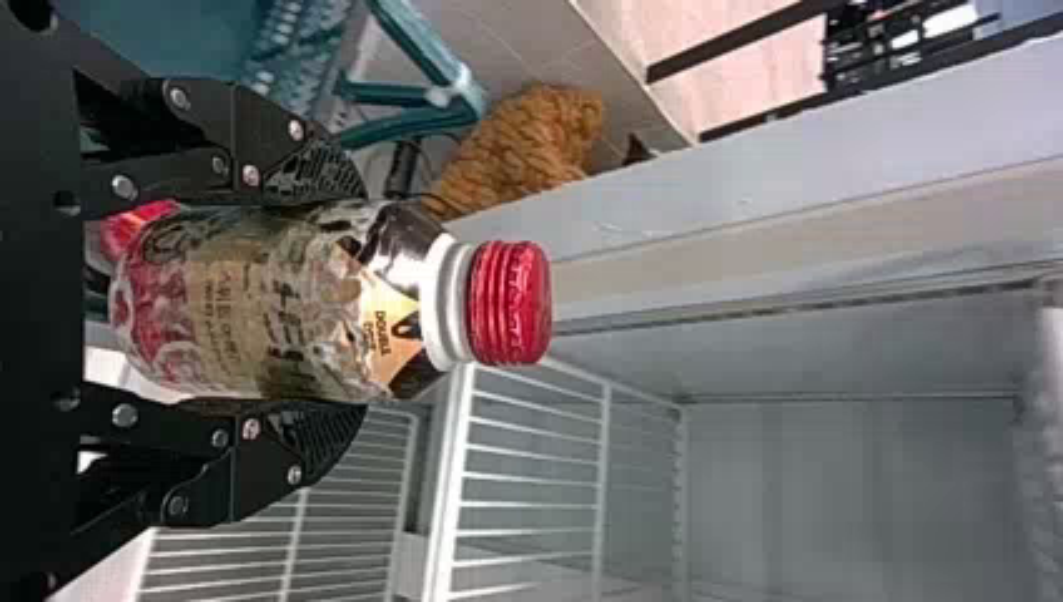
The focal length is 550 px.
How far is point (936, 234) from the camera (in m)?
0.19
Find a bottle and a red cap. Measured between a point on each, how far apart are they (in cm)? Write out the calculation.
Bottle: at (327, 302), depth ≈ 13.5 cm
Red cap: at (510, 307), depth ≈ 13.7 cm
Offset in the image plane ≈ 4.6 cm
Depth offset = 13.7 - 13.5 = 0.2 cm
Total distance = √(offset in the image plane² + depth offset²) = √(4.6² + 0.2²) = 4.6 cm
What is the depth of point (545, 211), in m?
0.27
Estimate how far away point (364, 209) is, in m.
0.15
